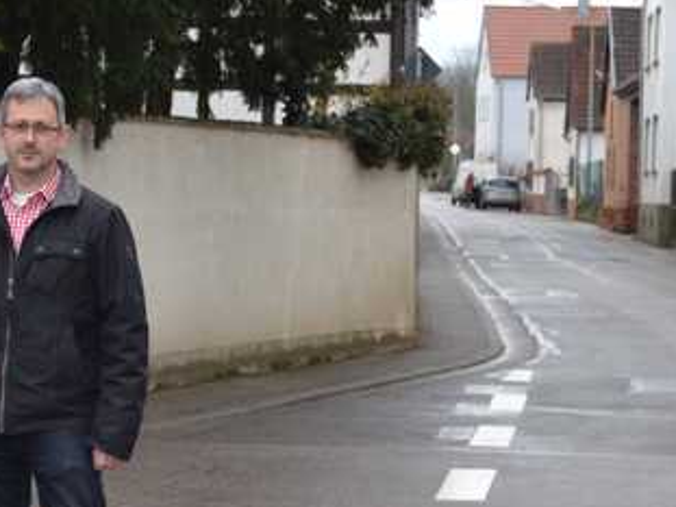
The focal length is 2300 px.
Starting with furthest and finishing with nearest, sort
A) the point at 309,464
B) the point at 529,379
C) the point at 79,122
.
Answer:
the point at 529,379 → the point at 79,122 → the point at 309,464

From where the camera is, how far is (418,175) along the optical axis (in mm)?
24066

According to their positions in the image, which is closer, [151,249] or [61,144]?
[61,144]

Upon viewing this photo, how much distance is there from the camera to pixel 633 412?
1670 cm

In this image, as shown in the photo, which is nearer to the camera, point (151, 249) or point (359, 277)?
point (151, 249)

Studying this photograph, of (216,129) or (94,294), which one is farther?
(216,129)

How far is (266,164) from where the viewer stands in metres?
20.1

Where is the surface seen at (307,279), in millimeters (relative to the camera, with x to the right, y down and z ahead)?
(-278, 239, 21102)

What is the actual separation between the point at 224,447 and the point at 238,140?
19.1 ft

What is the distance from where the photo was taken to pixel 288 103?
22.3 meters

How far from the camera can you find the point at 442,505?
11.3 meters

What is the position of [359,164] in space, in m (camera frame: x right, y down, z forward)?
(0.21, -0.87, 22.65)

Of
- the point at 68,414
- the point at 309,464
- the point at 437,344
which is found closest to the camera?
the point at 68,414

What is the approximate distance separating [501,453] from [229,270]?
578cm

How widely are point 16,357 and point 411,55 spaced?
29808 millimetres

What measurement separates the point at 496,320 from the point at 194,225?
1067cm

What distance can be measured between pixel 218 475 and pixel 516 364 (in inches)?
376

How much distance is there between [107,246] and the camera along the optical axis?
19.8 ft

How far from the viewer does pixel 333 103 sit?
23.4 metres

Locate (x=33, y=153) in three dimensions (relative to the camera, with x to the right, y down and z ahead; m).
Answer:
(-0.80, -0.26, 6.00)

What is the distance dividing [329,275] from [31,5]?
7.12m

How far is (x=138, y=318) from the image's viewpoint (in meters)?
6.03

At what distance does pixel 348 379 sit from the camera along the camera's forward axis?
19315 millimetres
